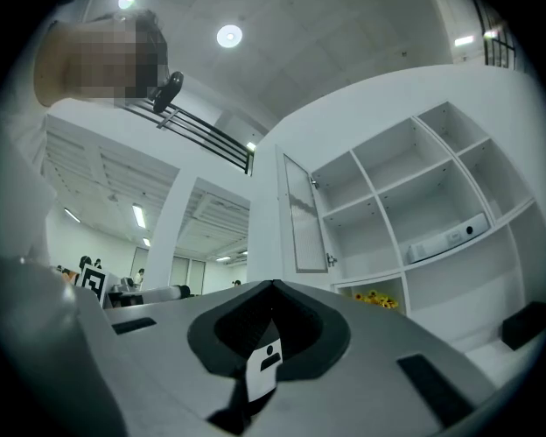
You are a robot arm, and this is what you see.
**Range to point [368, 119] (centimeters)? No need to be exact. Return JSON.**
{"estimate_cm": 82}

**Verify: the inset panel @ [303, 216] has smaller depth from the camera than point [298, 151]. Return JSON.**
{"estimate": true}

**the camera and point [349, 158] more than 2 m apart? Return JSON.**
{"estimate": false}

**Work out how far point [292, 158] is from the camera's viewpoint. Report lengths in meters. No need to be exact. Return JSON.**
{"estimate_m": 0.69}

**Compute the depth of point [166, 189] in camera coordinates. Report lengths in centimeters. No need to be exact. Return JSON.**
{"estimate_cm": 181}

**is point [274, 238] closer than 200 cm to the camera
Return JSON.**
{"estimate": true}

